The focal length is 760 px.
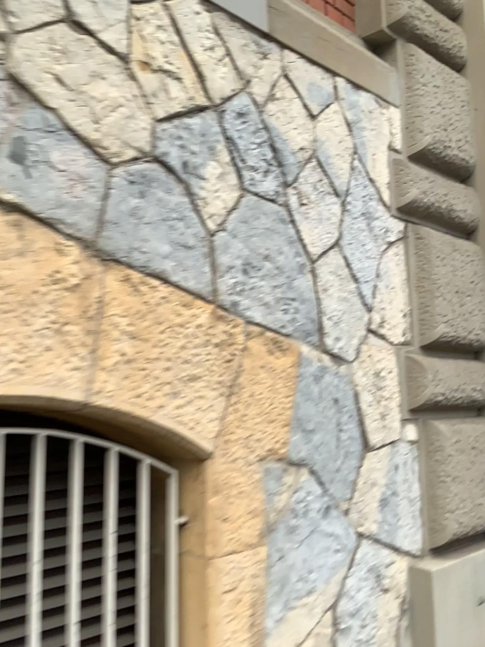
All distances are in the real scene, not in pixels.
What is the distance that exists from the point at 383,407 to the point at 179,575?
3.57 ft

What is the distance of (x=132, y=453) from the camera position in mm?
2077

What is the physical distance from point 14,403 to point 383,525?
155cm

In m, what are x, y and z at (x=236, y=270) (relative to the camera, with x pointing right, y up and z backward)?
(-0.02, 0.16, -2.25)

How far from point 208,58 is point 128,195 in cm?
57

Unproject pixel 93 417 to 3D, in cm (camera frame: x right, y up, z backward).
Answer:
(-37, -23, -190)

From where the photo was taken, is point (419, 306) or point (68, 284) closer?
point (68, 284)

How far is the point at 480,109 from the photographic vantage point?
340 cm

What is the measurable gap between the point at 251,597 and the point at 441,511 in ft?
3.50

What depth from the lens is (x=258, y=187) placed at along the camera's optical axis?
237cm

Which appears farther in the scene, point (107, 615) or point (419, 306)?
point (419, 306)

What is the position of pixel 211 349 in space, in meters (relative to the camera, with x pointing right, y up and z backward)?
(-0.09, -0.07, -2.13)

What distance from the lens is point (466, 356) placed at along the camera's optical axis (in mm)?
3191

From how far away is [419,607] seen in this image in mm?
2842

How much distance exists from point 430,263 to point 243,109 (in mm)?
1133

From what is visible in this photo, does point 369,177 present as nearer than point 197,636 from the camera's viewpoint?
No

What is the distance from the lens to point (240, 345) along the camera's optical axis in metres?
2.23

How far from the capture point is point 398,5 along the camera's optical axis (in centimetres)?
317

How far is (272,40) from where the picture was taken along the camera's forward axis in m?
2.50

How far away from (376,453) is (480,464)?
654 millimetres

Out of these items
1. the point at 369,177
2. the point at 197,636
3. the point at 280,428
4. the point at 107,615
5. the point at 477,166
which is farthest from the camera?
the point at 477,166

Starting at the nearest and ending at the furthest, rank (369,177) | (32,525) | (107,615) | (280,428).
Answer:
1. (32,525)
2. (107,615)
3. (280,428)
4. (369,177)

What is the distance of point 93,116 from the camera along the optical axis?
1857mm
